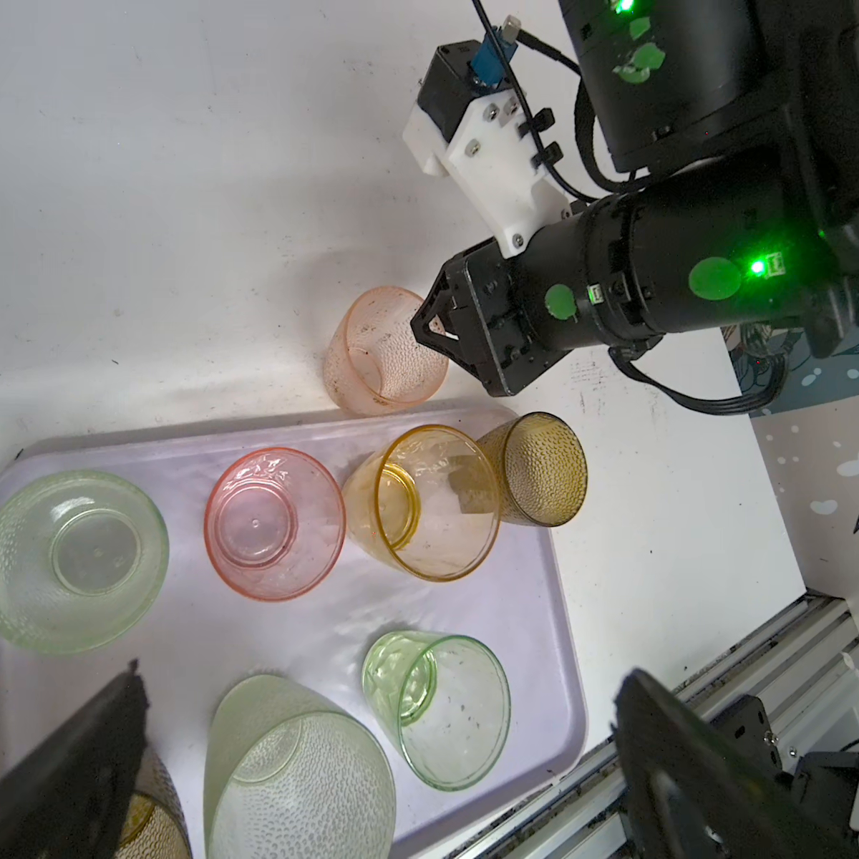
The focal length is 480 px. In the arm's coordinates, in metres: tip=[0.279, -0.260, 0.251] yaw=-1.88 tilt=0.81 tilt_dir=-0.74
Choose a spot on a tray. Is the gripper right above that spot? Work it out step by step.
Tray: at (231, 636)
Where the gripper would land: (219, 598)
Offset right in the image ≈ 0.009 m
Offset up in the image ≈ -0.021 m
Image right, in the arm's axes = (cos(yaw), sin(yaw)) = (cos(-1.88), sin(-1.88)) = (-0.304, -0.953)
Image up, in the arm's axes = (-sin(yaw), cos(yaw)) = (0.953, -0.304)
Move = offset right × image right + offset up × image up = 0.009 × (-0.304, -0.953) + (-0.021) × (0.953, -0.304) = (-0.023, -0.002) m
Goal = tip + move = (0.279, -0.260) + (-0.023, -0.002) = (0.256, -0.262) m
Distance to move = √((-0.023)² + (-0.002)²) = 0.023 m
Lined up (within 0.02 m)? 0.023 ≥ 0.02, so no
